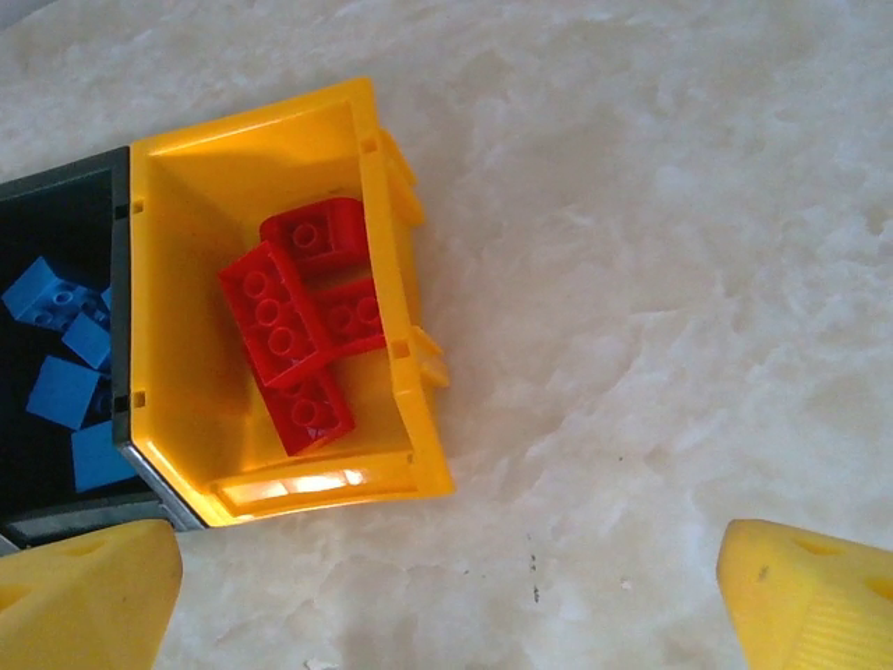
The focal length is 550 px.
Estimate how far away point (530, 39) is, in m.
0.31
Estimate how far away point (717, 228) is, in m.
0.27
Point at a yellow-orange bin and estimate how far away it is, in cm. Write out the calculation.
Position in the image: (209, 180)
Edges: (248, 112), (304, 508)
Size in the image = √((304 - 248)² + (508 - 112)²) = 400 px
Actual size ≈ 18.1 cm
Depth = focal length × actual size / size in the image = 550 × 18.1 / 400 = 24.9 cm
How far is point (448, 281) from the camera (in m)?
0.29
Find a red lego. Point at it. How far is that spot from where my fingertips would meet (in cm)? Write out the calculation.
Where the fingertips would meet: at (450, 548), depth ≈ 9.3 cm
Red lego: at (321, 233), depth ≈ 29.0 cm
Ahead = object depth - fingertip depth = 29.0 - 9.3 = 19.7 cm
Right of the fingertips ≈ -6.7 cm
Down from the fingertips ≈ -9.2 cm
Straight-line distance = √(ahead² + right² + down²) = √(19.7² + (-6.7)² + (-9.2)²) = 22.8 cm
